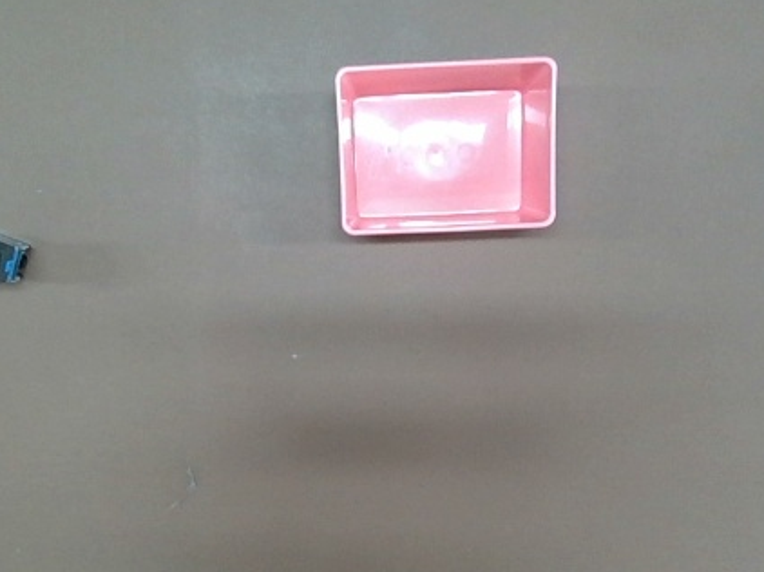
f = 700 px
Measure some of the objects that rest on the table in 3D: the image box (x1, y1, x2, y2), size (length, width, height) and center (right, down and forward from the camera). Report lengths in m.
1. pink plastic tray: [337, 58, 558, 235], [0.145, 0.111, 0.054], [0.043, -0.095, 0.517] m

